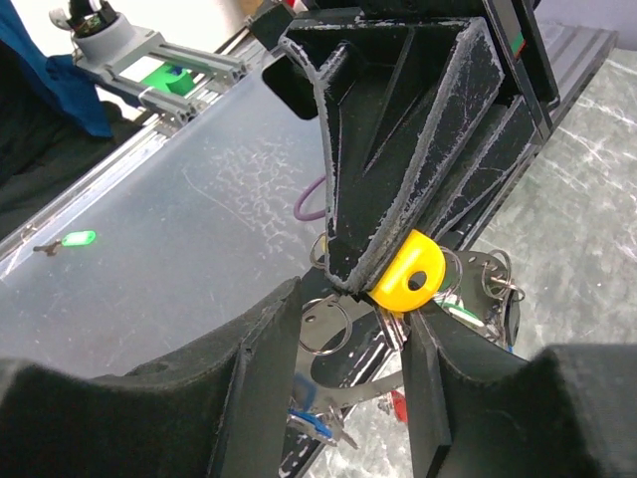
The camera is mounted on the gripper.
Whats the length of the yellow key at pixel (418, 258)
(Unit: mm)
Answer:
Approximately 22 millimeters.
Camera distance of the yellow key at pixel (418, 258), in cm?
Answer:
Depth: 11.5 centimeters.
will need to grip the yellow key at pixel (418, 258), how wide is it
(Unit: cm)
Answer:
Around 1.4 centimeters, I'd say.
